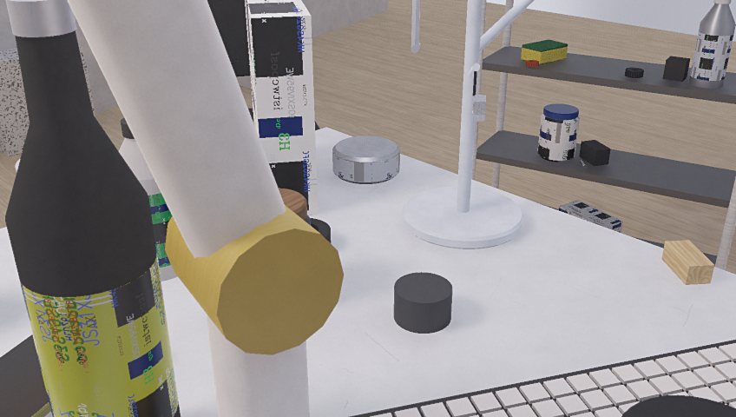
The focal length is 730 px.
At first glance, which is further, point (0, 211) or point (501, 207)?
point (0, 211)

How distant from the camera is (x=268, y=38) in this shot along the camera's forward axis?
729mm

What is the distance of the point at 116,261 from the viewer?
0.396 meters

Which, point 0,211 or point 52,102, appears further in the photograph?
point 0,211

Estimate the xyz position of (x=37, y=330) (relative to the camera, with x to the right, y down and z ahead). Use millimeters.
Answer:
(-186, 69, 413)

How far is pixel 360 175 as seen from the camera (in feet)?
2.923

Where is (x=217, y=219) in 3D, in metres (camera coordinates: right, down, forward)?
(-0.066, 0.005, 0.320)

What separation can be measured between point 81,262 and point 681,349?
0.466 meters

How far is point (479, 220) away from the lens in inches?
30.66

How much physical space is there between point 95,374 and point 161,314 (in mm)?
49

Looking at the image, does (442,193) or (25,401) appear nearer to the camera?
(25,401)

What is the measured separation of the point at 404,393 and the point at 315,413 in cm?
6.9

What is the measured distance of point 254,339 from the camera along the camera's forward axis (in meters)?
0.339

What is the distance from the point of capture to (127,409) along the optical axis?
0.434 metres

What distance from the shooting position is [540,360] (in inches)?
23.01

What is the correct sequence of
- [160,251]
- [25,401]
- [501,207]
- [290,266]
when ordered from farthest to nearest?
1. [501,207]
2. [160,251]
3. [25,401]
4. [290,266]

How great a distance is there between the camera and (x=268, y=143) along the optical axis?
77.6 cm

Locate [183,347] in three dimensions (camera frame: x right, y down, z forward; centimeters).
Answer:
(-15.1, 11.4, 60.2)

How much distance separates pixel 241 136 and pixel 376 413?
269mm

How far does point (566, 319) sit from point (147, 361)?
36.4 cm

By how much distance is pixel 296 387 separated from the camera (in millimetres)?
382

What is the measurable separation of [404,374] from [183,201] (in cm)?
30.5

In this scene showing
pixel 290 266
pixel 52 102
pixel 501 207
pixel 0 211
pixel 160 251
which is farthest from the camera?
pixel 0 211
